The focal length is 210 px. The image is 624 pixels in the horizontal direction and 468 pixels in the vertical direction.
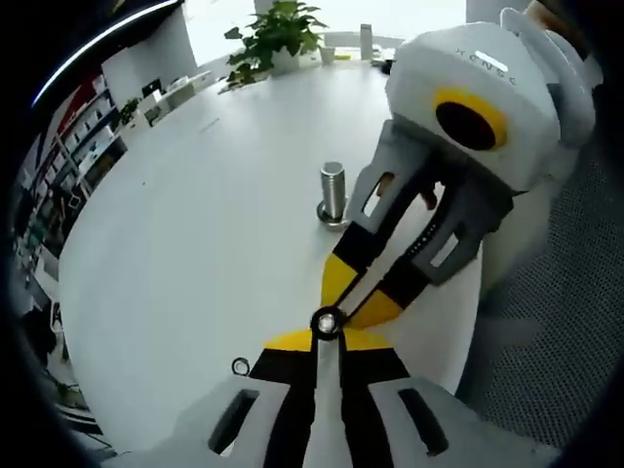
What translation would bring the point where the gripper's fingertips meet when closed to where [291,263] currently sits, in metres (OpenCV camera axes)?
(-0.029, -0.027, 0.062)

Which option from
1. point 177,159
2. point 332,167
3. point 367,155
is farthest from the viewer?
point 177,159

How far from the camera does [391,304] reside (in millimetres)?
110

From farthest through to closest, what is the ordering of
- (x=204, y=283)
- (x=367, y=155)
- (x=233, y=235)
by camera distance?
(x=367, y=155), (x=233, y=235), (x=204, y=283)

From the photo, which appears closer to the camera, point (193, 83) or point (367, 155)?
point (367, 155)

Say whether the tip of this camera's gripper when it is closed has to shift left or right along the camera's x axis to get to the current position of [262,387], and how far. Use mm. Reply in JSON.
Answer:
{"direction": "left", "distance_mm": 18}

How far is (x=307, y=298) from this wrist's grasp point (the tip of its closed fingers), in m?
0.045

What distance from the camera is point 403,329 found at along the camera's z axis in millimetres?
146

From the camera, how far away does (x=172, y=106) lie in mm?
2264

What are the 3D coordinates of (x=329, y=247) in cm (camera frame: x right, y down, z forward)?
(0.4, 0.9, 19.2)

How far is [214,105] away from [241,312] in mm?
684

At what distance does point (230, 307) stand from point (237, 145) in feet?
0.917

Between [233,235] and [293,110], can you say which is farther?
[293,110]

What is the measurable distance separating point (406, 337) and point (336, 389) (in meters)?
0.068

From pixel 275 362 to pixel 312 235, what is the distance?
142 mm

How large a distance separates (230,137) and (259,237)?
0.264 m

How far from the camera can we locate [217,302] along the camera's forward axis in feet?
0.558

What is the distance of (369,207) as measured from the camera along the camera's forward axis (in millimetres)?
213

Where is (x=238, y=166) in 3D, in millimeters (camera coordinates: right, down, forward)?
(-131, -108, 278)

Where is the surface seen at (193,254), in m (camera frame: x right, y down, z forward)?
(-0.151, 0.020, 0.201)

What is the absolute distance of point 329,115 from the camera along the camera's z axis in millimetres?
341

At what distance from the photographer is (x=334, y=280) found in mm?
124

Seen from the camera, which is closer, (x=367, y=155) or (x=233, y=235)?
(x=233, y=235)

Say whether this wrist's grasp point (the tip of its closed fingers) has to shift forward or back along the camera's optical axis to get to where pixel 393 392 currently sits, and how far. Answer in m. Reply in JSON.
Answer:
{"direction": "back", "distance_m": 0.075}

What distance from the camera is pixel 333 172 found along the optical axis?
0.149 metres

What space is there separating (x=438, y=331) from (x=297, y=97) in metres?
0.529

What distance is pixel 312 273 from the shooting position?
0.589ft
